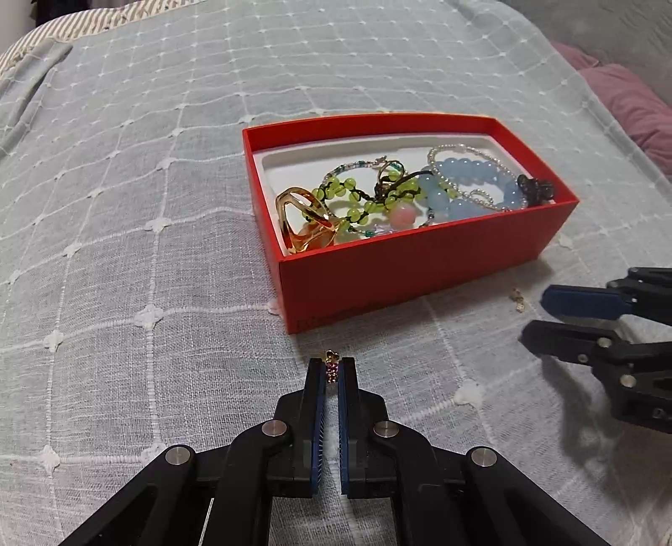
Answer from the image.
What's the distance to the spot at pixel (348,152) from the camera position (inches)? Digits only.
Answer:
6.2
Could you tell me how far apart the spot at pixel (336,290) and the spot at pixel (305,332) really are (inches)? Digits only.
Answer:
1.2
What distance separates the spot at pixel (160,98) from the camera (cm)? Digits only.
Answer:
29.7
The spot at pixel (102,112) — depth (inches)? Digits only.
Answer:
11.4
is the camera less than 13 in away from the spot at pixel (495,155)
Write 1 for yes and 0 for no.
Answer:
1
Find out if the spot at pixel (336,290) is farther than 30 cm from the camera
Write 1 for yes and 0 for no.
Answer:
0
